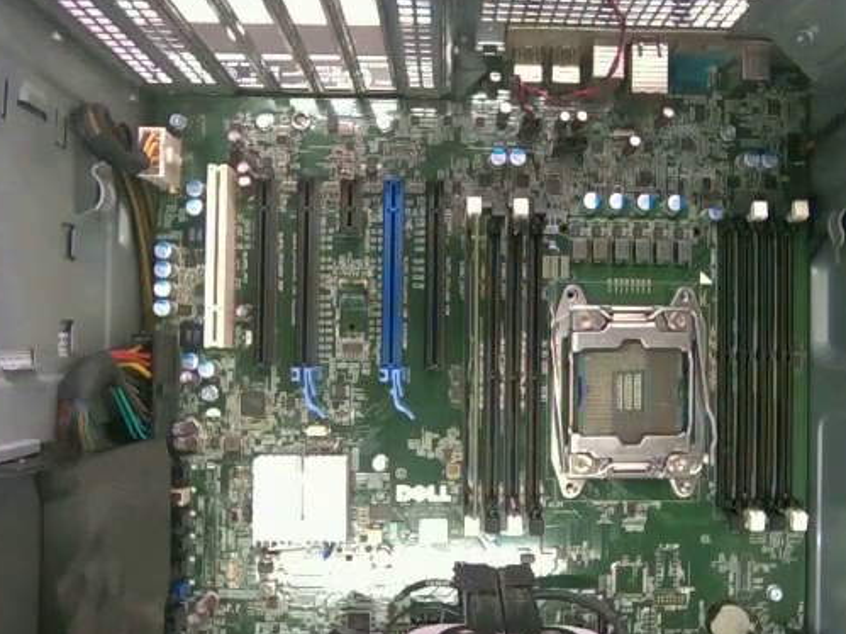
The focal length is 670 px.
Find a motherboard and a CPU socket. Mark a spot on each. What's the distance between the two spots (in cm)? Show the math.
Motherboard: pixel (492, 329), depth ≈ 32.6 cm
CPU socket: pixel (631, 416), depth ≈ 32.6 cm
Gap across the image ≈ 8.0 cm
Depth gap = 32.6 - 32.6 = 0.0 cm
Straight-line distance = √(gap across the image² + depth gap²) = √(8.0² + 0.0²) = 8.0 cm
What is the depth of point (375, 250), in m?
0.326
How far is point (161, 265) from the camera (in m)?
0.316
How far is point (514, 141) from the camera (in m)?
0.329
